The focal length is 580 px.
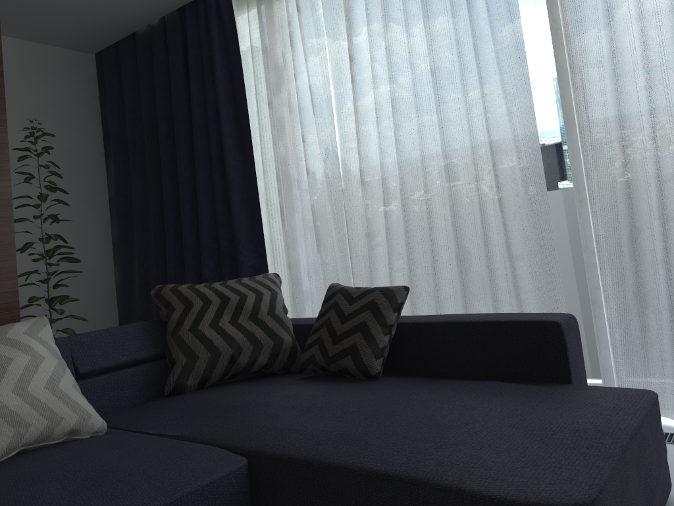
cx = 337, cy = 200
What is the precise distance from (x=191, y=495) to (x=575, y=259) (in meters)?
1.92

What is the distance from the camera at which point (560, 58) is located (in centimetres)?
260

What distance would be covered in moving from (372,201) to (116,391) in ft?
5.07

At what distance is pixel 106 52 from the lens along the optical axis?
4.50 metres

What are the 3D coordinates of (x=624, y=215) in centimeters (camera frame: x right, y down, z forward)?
(115, 6, 231)

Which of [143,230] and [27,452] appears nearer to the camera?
[27,452]

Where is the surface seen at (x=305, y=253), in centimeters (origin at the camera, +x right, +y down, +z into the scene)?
(-18, 31, 339)

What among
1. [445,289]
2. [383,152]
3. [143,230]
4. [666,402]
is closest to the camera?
[666,402]

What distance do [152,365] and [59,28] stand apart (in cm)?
280

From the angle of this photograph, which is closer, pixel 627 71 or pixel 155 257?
pixel 627 71

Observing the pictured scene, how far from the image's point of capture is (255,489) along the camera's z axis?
5.13 feet

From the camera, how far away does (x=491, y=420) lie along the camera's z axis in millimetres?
1534

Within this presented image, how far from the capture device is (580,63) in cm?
242

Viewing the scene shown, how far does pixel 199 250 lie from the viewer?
154 inches

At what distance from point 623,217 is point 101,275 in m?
3.61

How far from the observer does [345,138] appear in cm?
322

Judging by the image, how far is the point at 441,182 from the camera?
9.58 ft

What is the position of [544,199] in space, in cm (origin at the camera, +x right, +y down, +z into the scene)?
(91, -1, 257)

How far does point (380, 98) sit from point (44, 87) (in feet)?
8.69

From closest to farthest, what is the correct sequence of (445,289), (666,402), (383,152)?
(666,402) → (445,289) → (383,152)

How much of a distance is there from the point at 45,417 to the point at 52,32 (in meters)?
3.21

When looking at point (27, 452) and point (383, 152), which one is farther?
point (383, 152)

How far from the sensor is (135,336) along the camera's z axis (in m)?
2.37
